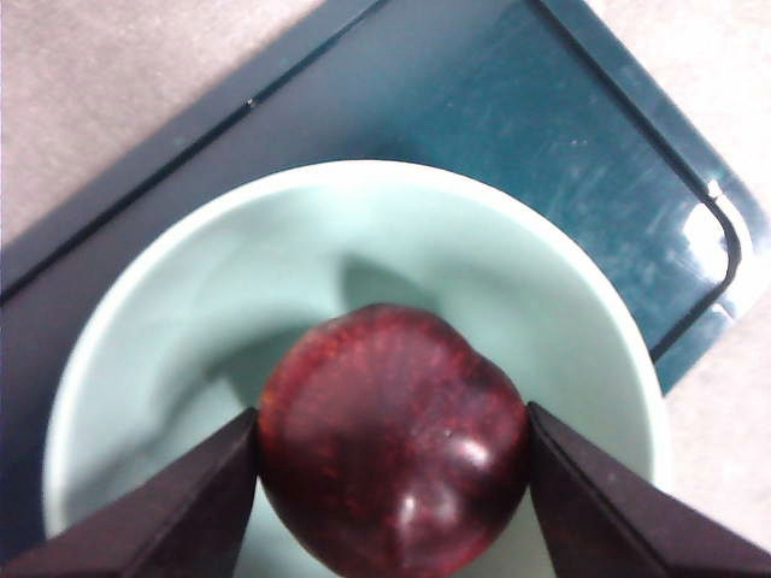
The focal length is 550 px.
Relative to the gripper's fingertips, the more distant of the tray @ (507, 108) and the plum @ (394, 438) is the tray.
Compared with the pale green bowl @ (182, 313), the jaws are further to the right in the image.
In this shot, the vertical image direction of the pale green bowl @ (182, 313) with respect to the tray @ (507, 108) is down.
